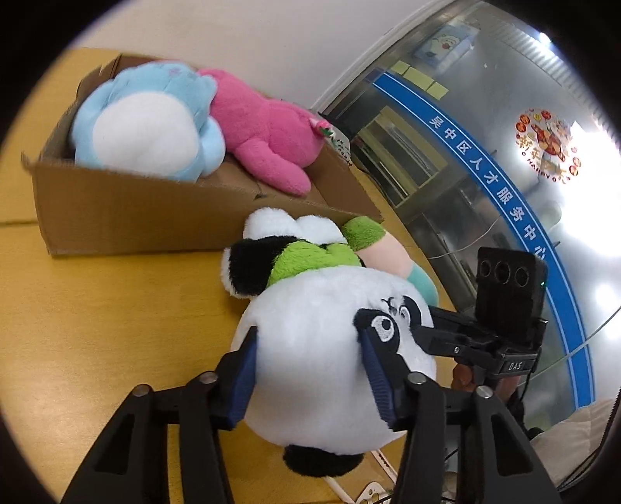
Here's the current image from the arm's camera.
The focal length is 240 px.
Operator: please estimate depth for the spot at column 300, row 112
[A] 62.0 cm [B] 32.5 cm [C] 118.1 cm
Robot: B
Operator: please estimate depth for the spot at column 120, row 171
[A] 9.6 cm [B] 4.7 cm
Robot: A
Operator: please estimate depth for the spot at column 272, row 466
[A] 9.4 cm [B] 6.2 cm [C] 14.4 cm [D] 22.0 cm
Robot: C
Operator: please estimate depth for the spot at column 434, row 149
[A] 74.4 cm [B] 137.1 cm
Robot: A
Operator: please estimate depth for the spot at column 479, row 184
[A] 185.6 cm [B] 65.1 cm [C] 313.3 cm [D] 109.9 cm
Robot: B
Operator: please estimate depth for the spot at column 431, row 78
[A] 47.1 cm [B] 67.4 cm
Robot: B
